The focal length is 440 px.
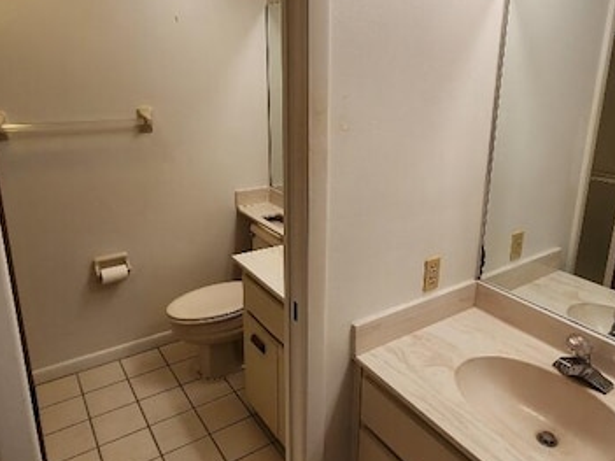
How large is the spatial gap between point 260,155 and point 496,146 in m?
1.67

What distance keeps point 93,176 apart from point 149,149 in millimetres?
298

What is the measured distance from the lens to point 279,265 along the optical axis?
1.86 meters

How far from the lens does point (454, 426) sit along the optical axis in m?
1.02

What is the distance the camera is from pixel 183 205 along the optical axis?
262 cm

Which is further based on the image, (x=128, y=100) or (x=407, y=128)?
(x=128, y=100)

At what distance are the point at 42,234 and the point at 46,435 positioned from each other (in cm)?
91

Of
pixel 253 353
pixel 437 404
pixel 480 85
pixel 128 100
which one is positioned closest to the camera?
pixel 437 404

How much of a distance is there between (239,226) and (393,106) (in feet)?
6.01

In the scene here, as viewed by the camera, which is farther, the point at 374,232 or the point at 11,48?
the point at 11,48

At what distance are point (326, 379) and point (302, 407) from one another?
10 centimetres

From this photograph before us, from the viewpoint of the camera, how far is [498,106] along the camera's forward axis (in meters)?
1.36

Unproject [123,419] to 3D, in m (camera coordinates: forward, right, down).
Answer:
(2.22, -0.83, 0.87)

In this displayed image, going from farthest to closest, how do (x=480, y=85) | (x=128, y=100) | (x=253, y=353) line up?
(x=128, y=100), (x=253, y=353), (x=480, y=85)

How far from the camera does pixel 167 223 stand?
8.53 feet

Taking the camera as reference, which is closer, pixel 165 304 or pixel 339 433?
pixel 339 433

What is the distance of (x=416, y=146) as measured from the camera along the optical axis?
1.23m

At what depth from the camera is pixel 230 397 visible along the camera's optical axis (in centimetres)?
233

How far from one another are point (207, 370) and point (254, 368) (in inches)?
21.8

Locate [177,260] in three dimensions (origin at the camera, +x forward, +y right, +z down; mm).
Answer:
(2691, -732, 163)

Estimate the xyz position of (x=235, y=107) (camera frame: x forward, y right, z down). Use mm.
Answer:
(2620, -403, -728)

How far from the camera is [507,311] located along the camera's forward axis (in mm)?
1428

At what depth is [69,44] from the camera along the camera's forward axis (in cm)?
213
